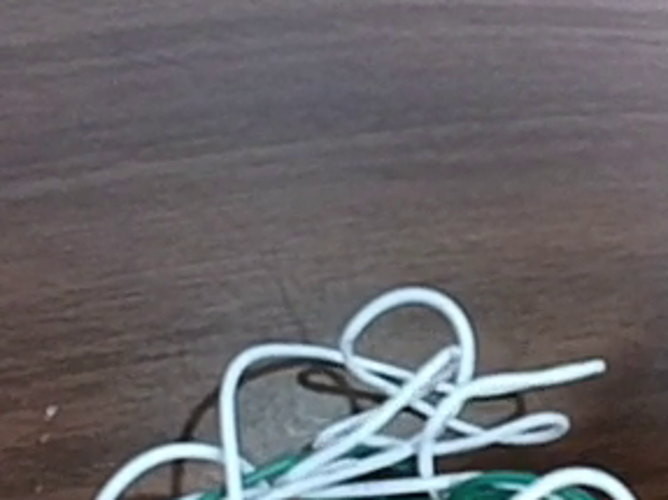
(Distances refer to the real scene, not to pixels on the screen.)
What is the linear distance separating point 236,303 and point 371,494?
4.5 cm

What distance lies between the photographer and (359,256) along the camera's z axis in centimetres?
16.2

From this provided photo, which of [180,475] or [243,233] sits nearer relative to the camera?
[180,475]

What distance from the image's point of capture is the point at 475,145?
182 mm

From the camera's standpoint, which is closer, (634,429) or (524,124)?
(634,429)

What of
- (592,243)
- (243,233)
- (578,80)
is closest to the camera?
(243,233)

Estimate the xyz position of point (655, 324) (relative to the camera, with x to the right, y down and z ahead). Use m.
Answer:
(0.075, 0.017, 0.172)

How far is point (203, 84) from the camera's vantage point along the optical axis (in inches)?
6.74

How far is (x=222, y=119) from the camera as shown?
0.553 feet

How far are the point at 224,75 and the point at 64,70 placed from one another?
36mm

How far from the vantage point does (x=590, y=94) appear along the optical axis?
7.86 inches

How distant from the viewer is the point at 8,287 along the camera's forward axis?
0.141 m

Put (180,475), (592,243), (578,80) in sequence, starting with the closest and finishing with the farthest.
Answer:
(180,475) → (592,243) → (578,80)

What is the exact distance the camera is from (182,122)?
16.6cm

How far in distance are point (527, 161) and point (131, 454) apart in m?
0.113

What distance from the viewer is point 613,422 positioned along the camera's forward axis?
15.8 centimetres

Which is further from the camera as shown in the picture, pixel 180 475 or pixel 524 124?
pixel 524 124

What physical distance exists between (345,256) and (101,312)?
0.051m

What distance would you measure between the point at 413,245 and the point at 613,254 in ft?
0.168

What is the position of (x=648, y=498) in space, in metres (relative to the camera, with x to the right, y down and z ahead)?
(0.066, 0.053, 0.152)

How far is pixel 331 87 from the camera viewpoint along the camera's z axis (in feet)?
0.588

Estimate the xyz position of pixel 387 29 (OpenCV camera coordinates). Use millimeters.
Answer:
(12, -55, 192)

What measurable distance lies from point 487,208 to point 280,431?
7.0 cm
